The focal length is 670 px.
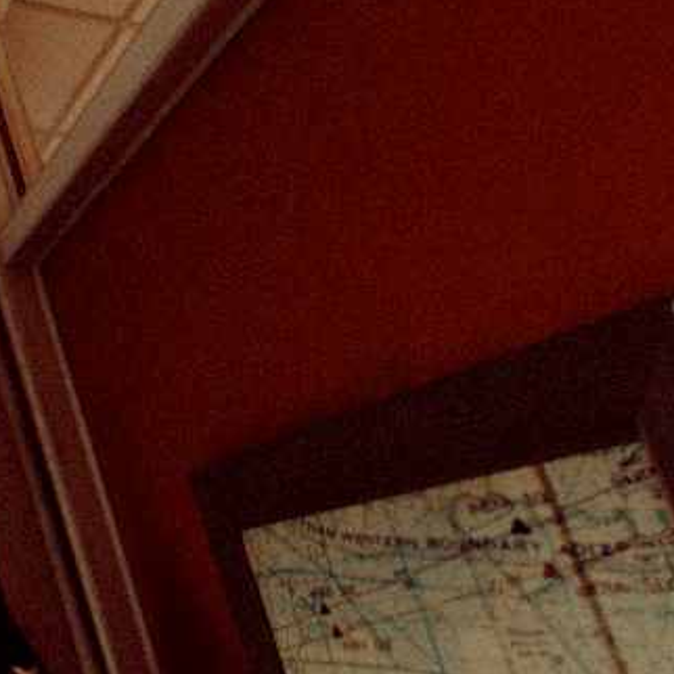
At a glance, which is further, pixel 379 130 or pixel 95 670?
pixel 95 670

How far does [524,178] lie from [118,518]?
3.34 ft

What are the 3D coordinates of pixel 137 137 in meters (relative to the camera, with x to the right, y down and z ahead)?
(-0.31, -0.31, 1.03)

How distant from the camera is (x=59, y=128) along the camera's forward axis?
7.01 feet

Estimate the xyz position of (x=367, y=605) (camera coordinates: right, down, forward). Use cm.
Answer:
(3, 32, 80)

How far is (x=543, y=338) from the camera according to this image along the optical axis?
2.09 feet

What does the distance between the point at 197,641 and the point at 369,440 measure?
2.10 ft

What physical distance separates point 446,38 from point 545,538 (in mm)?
486

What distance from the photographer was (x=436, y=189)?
2.27 feet

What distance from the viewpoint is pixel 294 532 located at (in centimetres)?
87

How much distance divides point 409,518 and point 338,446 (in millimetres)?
113

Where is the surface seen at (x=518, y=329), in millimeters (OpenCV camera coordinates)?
(173, -6, 653)

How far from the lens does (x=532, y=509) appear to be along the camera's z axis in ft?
2.08

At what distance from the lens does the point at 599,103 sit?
0.57 metres

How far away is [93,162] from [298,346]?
481mm

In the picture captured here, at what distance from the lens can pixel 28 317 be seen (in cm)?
132

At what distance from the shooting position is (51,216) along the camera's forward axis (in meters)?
1.18

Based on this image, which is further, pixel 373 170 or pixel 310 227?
pixel 310 227

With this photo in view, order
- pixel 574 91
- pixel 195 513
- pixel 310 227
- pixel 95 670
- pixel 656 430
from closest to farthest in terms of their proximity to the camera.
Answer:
pixel 656 430 → pixel 574 91 → pixel 310 227 → pixel 195 513 → pixel 95 670

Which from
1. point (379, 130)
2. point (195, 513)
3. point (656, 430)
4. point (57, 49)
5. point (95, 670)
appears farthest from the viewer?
point (57, 49)

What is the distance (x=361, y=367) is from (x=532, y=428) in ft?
0.80

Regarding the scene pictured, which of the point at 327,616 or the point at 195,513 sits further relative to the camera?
the point at 195,513

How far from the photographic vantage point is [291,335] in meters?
0.87
